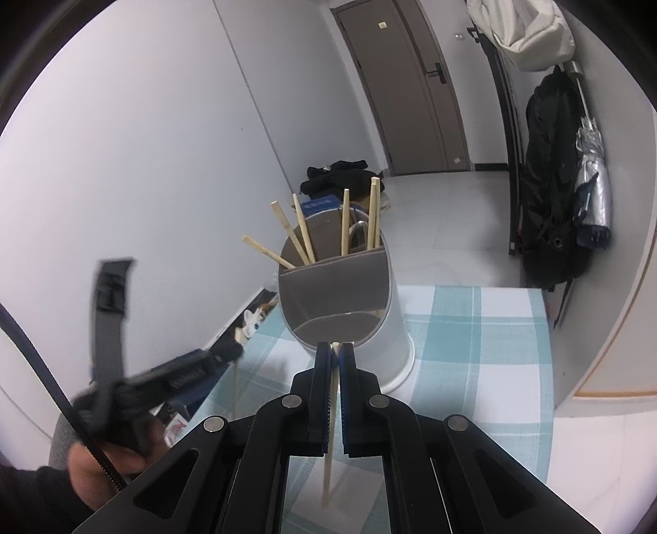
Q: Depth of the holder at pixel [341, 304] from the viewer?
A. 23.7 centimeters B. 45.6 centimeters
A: A.
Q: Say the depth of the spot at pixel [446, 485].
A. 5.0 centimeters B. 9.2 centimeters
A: A.
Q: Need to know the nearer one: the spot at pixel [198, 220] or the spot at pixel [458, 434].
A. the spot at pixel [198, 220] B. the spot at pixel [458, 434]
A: B.
